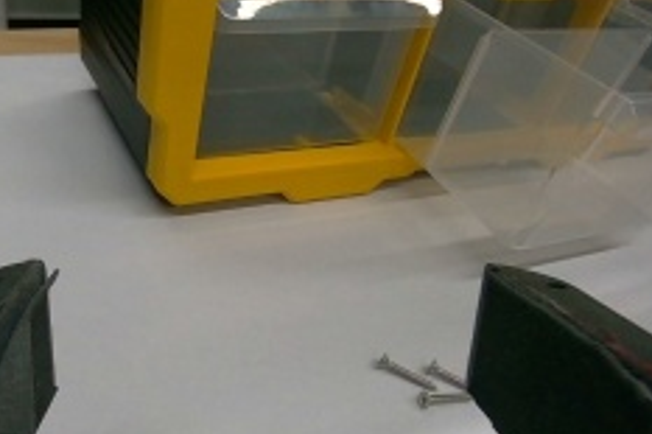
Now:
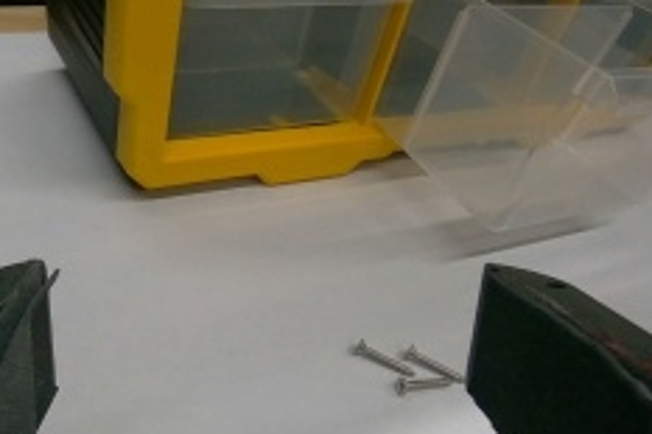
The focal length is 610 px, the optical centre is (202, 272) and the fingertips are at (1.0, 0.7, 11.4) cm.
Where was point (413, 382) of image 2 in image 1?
[436, 396]
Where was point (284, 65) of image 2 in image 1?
[309, 87]
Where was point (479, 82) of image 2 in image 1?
[501, 104]
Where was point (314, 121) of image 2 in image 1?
[338, 141]
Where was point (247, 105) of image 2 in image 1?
[273, 125]
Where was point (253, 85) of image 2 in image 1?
[279, 106]
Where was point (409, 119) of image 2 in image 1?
[432, 139]
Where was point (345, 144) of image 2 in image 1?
[368, 163]
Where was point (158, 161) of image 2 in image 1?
[187, 178]
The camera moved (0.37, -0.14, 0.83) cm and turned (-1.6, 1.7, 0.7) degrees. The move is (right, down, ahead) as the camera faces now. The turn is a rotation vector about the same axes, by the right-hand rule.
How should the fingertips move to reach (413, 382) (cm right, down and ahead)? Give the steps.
Match in image 1: (436, 396)
Lens distortion: small
With the camera's turn undone = (436, 396) rotated by (1.6, -1.7, -0.7) degrees = (416, 374)
Parallax in y = 374 - 382 = -8 px, too small to triangulate
Estimated depth ≈ 23.1 cm
Right of the camera = (x - centre x) · depth / focal length = (413 - 202) · 23.1 / 610 = 8.0 cm
Down from the camera = (y - centre y) · depth / focal length = (382 - 272) · 23.1 / 610 = 4.2 cm
From the fingertips = (right, down, depth) - fingertips = (8.0, 4.2, 23.1) - (1.0, 0.7, 11.4) = (7.0, 3.5, 11.7) cm
Would the fingertips close on that exact spot? no
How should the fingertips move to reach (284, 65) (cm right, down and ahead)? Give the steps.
Match in image 1: (309, 87)
Lens distortion: small
With the camera's turn undone = (309, 87) rotated by (1.6, -1.7, -0.7) degrees = (289, 68)
Parallax in x = 289 - 284 = 5 px, too small to triangulate
Estimated depth ≈ 28.6 cm
Right of the camera = (x - centre x) · depth / focal length = (284 - 202) · 28.6 / 610 = 3.8 cm
Down from the camera = (y - centre y) · depth / focal length = (65 - 272) · 28.6 / 610 = -9.7 cm
From the fingertips = (right, down, depth) - fingertips = (3.8, -9.7, 28.6) - (1.0, 0.7, 11.4) = (2.8, -10.4, 17.2) cm
Would the fingertips close on that exact spot? no
